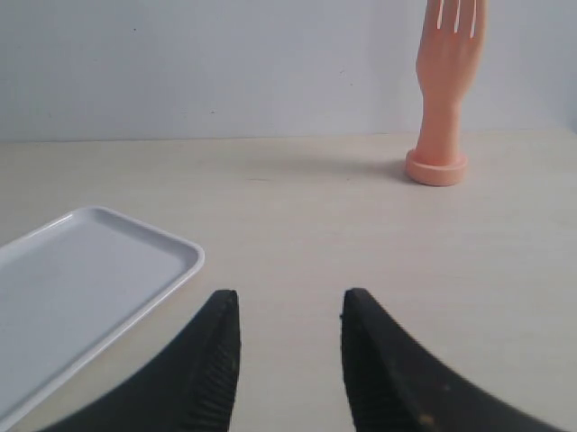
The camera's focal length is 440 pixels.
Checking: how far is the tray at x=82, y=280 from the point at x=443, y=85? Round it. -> 42 cm.
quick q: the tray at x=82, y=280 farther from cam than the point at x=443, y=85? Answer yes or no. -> No.
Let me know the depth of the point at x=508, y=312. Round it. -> 36 cm.
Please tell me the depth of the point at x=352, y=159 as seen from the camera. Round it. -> 62 cm.
